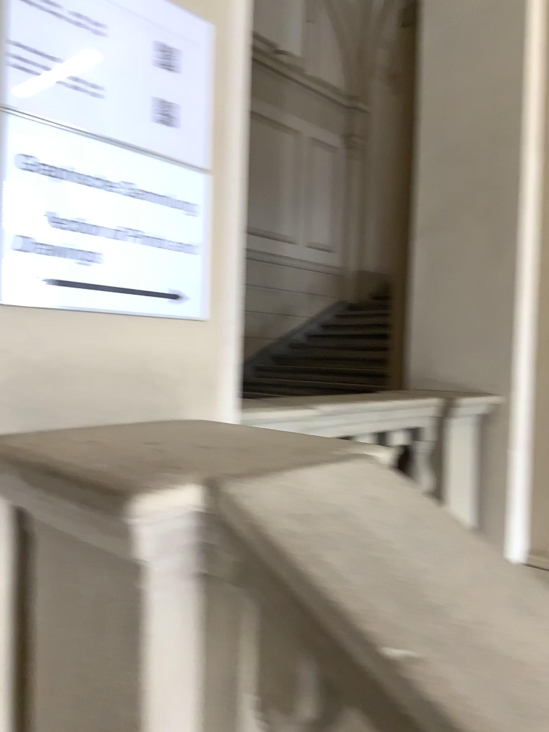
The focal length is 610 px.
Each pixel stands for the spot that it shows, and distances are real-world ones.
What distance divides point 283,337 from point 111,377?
399mm

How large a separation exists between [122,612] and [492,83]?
2.97 m

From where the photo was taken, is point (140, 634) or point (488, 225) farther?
point (488, 225)

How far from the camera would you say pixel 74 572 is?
0.80 m

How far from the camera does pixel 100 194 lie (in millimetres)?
1084

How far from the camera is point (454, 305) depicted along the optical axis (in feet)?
9.59

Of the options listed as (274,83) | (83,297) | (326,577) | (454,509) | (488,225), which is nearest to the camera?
(326,577)

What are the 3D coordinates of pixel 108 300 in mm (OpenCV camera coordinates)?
(-298, -104, 1102)

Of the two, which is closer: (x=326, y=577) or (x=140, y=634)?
(x=326, y=577)

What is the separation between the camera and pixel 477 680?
47cm

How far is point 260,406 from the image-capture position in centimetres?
148

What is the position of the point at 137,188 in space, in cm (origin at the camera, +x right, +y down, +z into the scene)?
(-25, -31, 111)

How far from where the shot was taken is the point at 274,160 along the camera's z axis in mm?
1300

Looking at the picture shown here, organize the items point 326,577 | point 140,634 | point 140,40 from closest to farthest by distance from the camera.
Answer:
point 326,577, point 140,634, point 140,40

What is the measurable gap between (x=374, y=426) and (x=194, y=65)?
117cm

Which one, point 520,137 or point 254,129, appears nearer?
point 254,129

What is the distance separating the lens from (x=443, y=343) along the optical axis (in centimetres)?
294

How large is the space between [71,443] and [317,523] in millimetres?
357

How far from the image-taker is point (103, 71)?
103 cm

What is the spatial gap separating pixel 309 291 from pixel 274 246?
0.63ft

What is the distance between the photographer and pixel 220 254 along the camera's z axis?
3.92ft

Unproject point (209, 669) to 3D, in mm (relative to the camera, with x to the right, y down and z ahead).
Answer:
(-73, 352, 689)

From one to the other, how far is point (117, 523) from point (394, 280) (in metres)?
2.59
